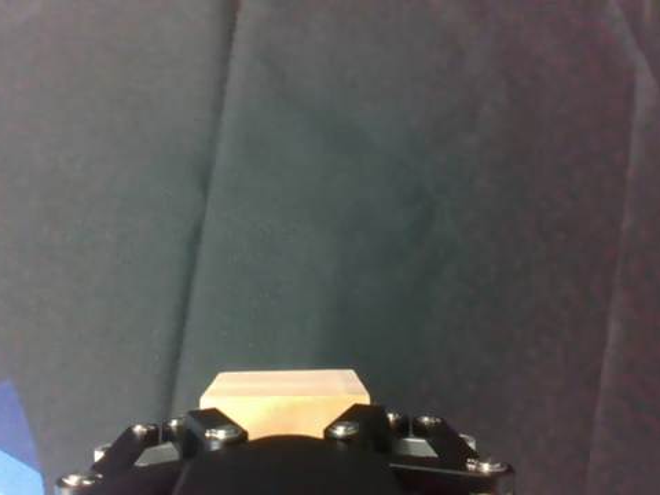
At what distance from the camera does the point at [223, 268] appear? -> 32.6 centimetres
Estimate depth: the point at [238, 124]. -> 32.6 centimetres
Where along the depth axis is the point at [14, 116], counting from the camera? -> 32.2 centimetres
